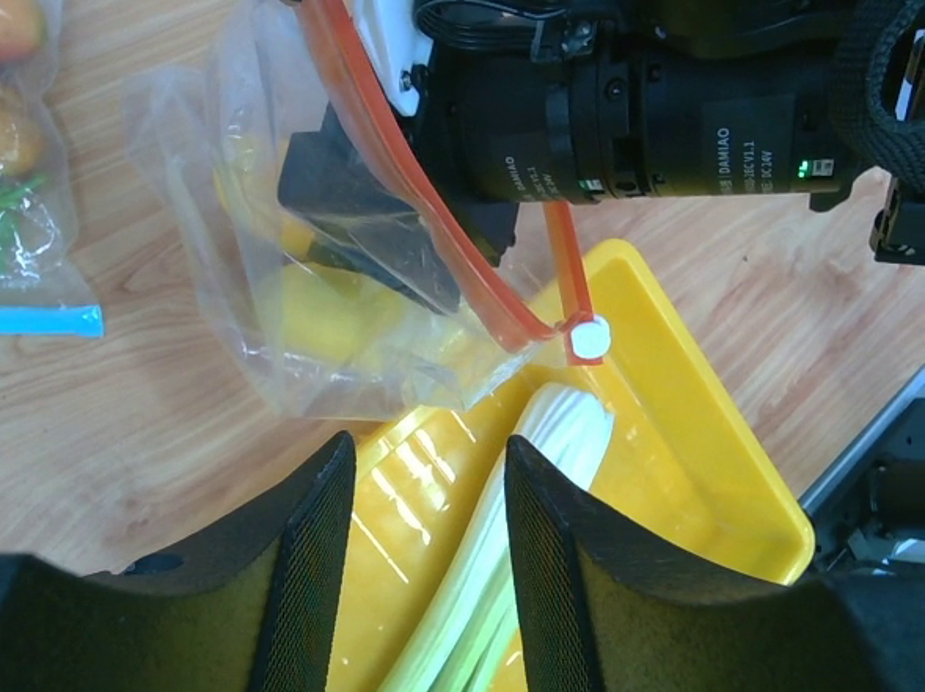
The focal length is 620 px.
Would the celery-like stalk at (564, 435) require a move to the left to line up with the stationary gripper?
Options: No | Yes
Yes
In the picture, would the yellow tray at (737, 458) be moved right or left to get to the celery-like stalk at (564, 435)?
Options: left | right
left
